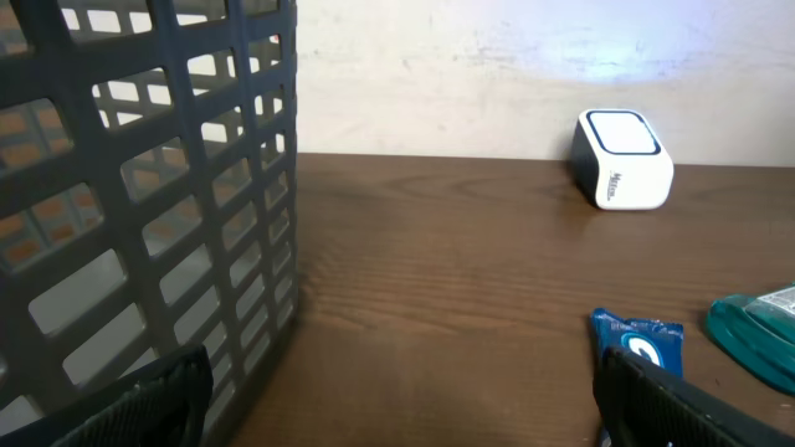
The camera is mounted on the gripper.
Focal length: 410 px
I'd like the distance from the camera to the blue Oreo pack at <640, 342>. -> ~276 mm.
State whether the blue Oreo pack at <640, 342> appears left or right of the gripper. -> Right.
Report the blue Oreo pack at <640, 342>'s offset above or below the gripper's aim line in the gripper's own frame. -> Down: 123 mm.
